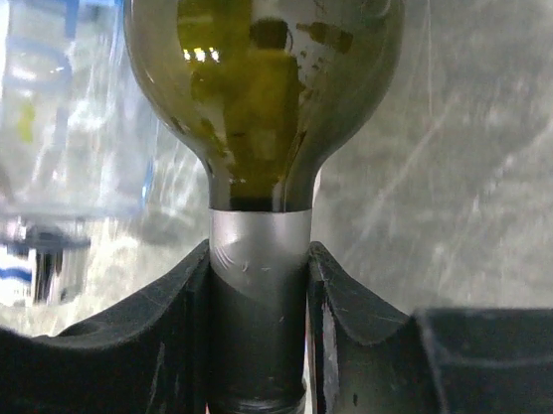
[request] i need the depth for the point at (x=377, y=209)
A) 15.0 centimeters B) 7.2 centimeters
[reply] A
[request] Does the gap between the lens and the point at (x=128, y=305) exceed 4 centimeters?
A) Yes B) No
[reply] A
[request] Which is further into the scene, the point at (x=67, y=320) or the point at (x=80, y=81)?
A) the point at (x=67, y=320) B) the point at (x=80, y=81)
[reply] A
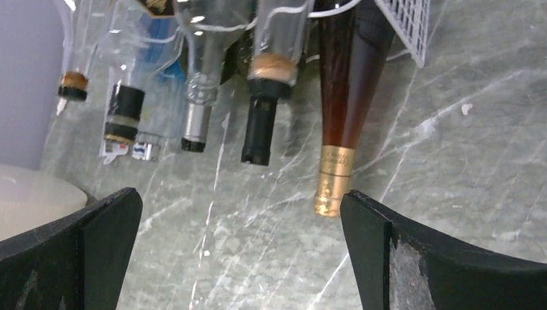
[request] i need the depth for the point at (x=387, y=71)
A) 12.1 centimeters B) 56.6 centimeters C) 33.9 centimeters D) 20.3 centimeters
[reply] C
[request] Does the gap between the lens and the point at (x=154, y=116) exceed 100 centimeters?
A) No B) Yes
[reply] A
[request] Which is further into the scene, the point at (x=69, y=242) or the point at (x=350, y=123)?
A) the point at (x=350, y=123) B) the point at (x=69, y=242)
[reply] A
